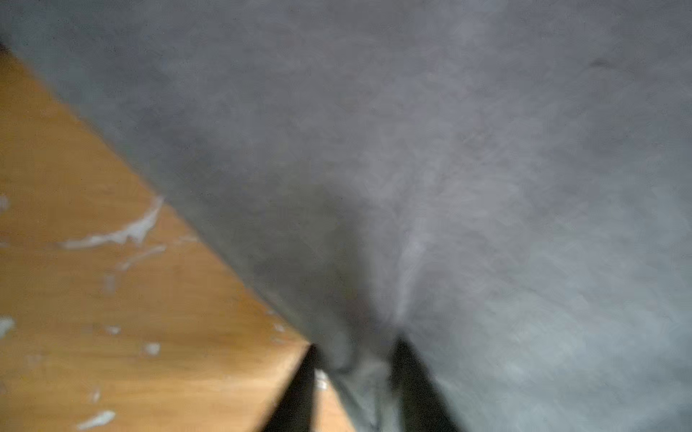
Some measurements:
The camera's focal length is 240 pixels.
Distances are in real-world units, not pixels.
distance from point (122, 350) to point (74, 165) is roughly seven centimetres
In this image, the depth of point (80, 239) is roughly nine centimetres.
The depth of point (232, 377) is eleven centimetres.
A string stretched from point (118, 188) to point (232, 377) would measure nine centimetres.
